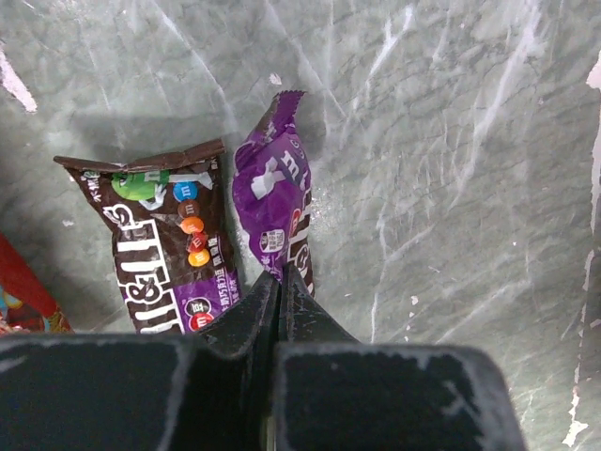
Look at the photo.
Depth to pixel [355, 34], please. 138 mm
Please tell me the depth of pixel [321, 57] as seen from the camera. 141 mm
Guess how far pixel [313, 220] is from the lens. 176 mm
